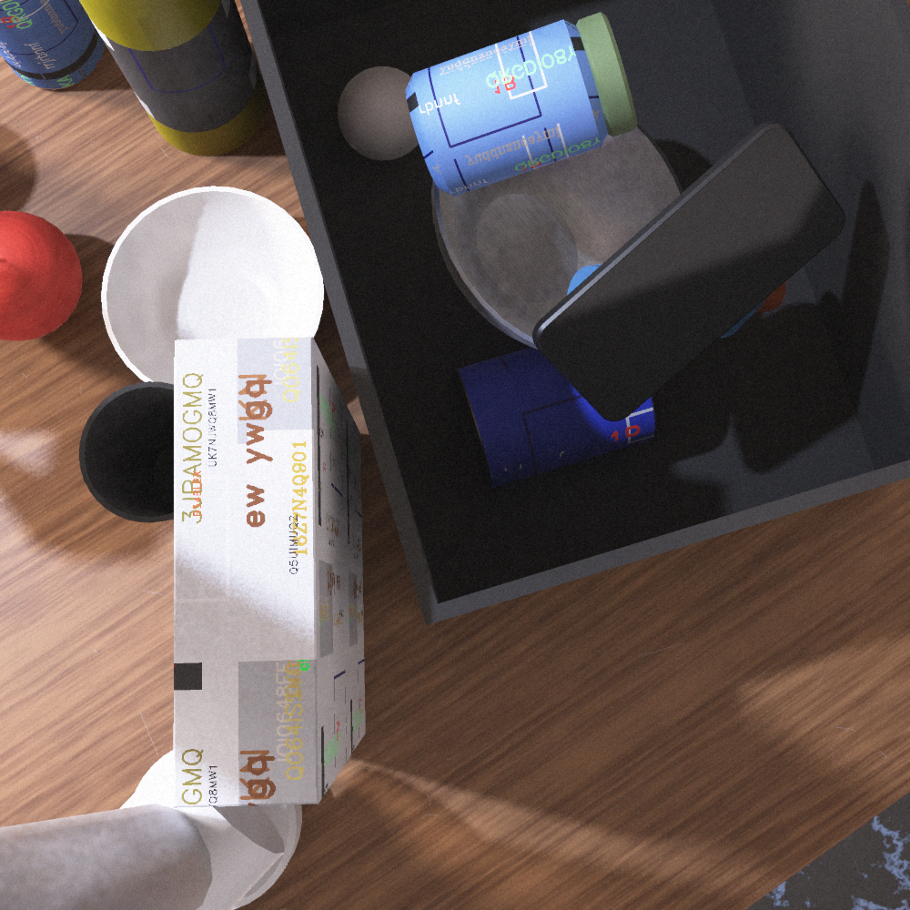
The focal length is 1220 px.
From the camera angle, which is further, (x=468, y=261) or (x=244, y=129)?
(x=244, y=129)

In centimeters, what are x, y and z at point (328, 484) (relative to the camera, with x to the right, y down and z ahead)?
(-5.7, 1.3, 54.9)

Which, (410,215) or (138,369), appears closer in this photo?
(138,369)

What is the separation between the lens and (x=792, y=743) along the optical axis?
74.5 cm

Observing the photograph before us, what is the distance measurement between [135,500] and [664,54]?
442 millimetres

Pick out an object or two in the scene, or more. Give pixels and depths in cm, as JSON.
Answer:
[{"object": "bowl", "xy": [207, 278], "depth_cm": 77.5}, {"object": "ball", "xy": [378, 114], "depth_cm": 73.4}]

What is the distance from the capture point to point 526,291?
28.17 inches

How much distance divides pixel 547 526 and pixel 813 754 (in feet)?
0.70

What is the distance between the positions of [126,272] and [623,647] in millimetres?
382

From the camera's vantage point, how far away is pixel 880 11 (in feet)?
1.92

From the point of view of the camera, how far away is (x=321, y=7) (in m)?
0.78

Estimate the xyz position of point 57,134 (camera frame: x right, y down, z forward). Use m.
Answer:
(-0.258, -0.208, 0.791)

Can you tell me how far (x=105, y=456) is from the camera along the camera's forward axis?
0.68m

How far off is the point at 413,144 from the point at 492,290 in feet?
0.40

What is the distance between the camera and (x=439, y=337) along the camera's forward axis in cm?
77.2

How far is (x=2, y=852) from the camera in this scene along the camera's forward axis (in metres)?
0.40

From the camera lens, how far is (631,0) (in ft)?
2.63

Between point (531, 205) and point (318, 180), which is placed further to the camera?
point (318, 180)
